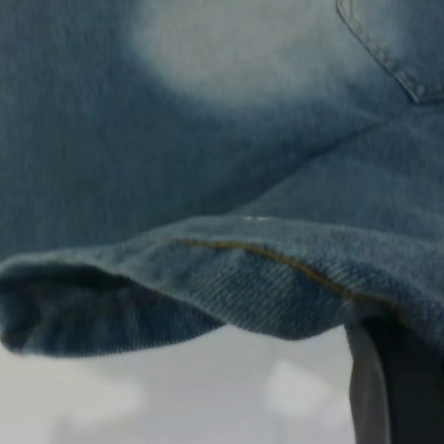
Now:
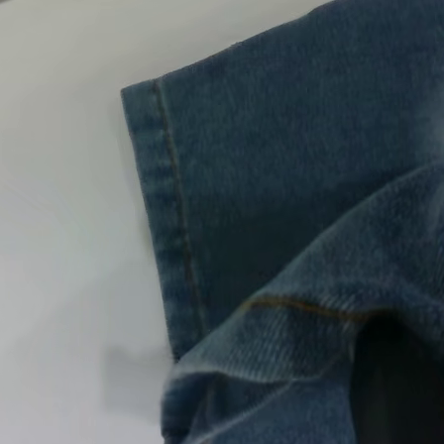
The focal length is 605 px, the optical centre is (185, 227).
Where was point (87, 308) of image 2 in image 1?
out of view
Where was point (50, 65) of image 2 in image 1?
out of view
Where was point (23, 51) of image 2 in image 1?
out of view
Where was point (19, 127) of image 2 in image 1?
out of view
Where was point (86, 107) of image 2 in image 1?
out of view
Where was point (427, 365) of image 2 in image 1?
on the gripper
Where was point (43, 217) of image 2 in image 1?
out of view
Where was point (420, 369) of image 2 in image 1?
on the gripper
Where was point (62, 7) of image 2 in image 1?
out of view
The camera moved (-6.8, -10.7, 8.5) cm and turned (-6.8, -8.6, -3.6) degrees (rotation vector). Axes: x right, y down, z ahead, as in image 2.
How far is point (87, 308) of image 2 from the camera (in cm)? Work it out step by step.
In image 1: out of view, so can't triangulate
Depth ≈ 26.8 cm
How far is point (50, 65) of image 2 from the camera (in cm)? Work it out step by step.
In image 1: out of view, so can't triangulate
Depth ≈ 28.2 cm
